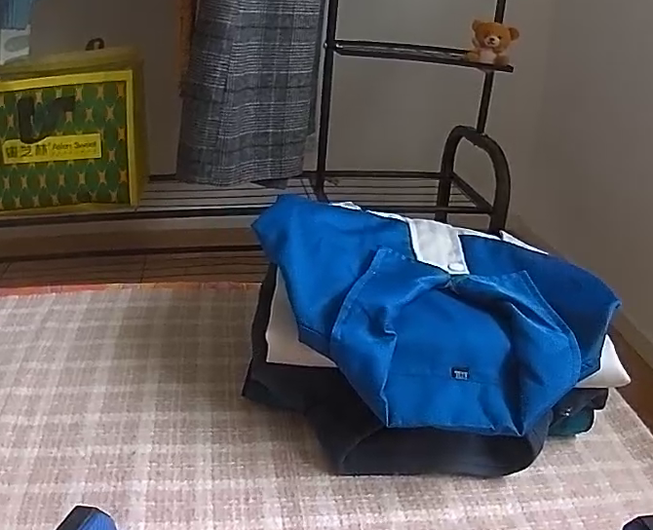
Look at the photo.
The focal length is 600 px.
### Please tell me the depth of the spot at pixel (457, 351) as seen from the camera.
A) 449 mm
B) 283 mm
A)

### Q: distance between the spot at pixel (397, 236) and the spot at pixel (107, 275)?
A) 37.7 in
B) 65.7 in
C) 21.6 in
A)

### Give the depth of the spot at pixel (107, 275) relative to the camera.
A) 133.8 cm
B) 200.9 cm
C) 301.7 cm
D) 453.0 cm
A)

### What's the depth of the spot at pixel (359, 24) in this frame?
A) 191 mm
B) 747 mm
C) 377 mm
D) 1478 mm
D)

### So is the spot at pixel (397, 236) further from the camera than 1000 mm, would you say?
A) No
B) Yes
A)

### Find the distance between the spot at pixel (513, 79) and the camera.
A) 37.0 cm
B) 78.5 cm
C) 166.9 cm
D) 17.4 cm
C)

